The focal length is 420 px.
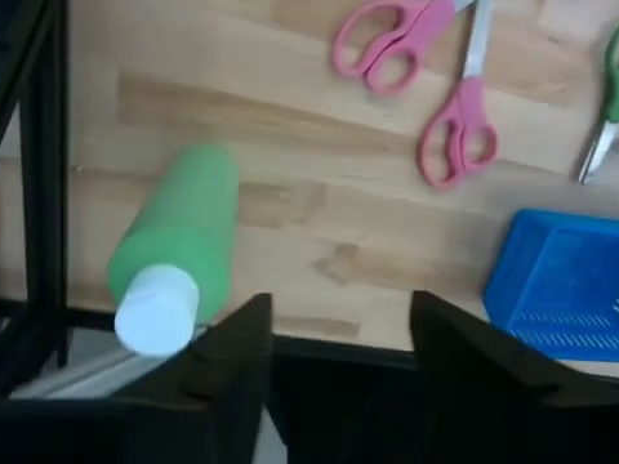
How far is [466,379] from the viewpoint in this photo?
3.01 inches

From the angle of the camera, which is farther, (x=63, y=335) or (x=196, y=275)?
(x=63, y=335)

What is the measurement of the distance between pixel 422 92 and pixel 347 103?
5.2 centimetres

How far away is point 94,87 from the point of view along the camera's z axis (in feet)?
0.868

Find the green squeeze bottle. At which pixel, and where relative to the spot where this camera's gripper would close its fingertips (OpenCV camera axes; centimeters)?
(174, 245), offset (-6.2, -1.5, 5.5)

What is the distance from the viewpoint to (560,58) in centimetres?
28.6

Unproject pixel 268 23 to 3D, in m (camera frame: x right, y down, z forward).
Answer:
(-0.025, -0.129, 0.258)

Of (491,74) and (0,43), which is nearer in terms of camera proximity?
(0,43)

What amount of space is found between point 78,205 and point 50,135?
6.0 centimetres

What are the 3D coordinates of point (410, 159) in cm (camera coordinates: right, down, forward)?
(7.5, -5.4, 31.0)

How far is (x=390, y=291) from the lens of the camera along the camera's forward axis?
36.5 cm

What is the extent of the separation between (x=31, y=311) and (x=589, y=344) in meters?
0.456

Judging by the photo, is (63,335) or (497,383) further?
(63,335)

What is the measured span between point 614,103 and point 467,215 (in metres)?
0.126

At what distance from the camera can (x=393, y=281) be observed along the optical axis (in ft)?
1.180

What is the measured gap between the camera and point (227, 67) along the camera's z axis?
10.52 inches

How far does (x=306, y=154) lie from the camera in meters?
0.300

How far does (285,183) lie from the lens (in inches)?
12.17
